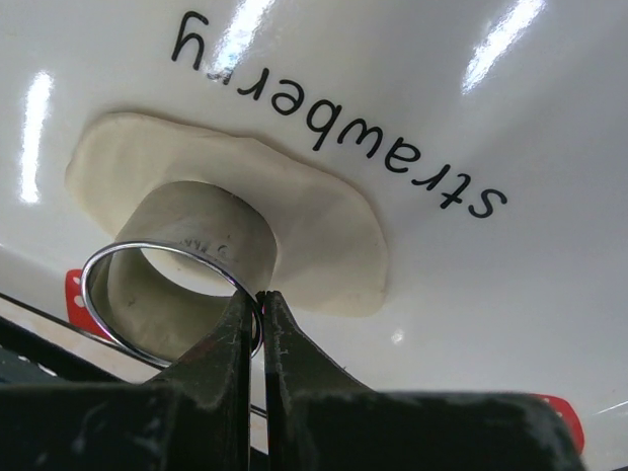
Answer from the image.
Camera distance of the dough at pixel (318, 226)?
15.2 centimetres
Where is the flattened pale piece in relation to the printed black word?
The flattened pale piece is right next to the printed black word, on the same white surface.
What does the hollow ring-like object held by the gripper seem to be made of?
Shiny metal
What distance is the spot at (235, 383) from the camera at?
7.6 centimetres
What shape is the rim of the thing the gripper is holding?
Round, like a circle
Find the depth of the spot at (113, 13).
11.9 centimetres
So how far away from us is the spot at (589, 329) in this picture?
16.6 centimetres
